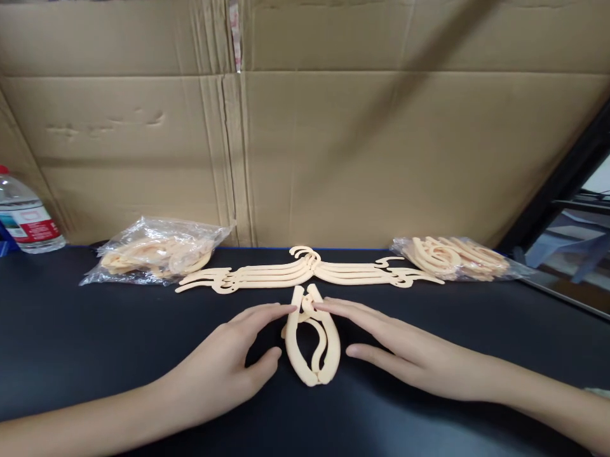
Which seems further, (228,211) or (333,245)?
(333,245)

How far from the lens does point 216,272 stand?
34.5 cm

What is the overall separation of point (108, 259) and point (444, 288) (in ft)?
1.87

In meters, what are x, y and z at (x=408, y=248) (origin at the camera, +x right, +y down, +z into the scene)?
(0.241, 0.063, 0.507)

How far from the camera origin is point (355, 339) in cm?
22.7

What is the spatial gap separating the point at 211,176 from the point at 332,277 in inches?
13.89

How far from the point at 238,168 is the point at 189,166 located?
0.10 metres

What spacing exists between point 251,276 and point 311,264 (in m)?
0.12

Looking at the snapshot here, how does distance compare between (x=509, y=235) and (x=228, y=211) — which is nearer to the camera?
(x=228, y=211)

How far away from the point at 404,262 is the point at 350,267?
13.4 centimetres

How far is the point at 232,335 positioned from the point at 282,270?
7.61 inches

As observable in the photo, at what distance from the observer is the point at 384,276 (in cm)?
38.3

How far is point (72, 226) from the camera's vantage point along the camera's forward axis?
0.41 m

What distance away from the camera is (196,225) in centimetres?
41.2

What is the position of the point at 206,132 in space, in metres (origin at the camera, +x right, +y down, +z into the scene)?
(-0.184, -0.237, 0.358)

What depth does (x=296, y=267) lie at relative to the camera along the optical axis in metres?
0.37

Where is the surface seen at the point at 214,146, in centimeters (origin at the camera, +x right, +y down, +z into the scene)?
(-17.4, -21.0, 37.0)

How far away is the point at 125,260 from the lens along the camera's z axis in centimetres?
30.0

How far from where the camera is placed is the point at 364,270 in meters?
0.39

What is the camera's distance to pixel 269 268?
36.8 cm
